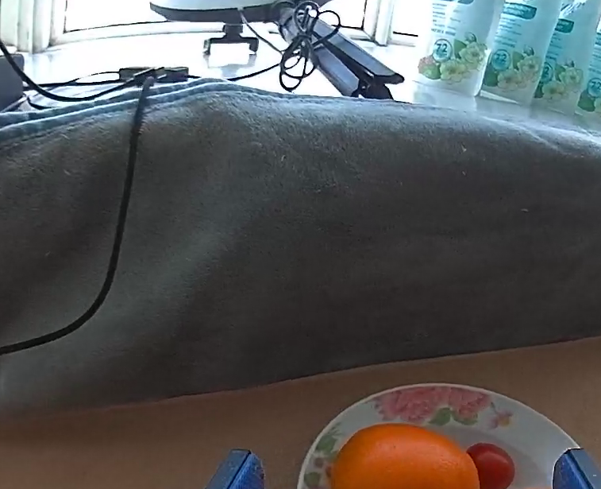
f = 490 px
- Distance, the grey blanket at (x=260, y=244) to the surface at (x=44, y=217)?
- around 11.9 centimeters
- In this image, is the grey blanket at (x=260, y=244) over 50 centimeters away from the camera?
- no
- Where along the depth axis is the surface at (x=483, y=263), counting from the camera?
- around 30.4 centimeters
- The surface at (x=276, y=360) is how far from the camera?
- around 30.0 centimeters
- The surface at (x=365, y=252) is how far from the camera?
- around 27.5 centimeters
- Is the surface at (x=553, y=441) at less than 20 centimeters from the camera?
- no
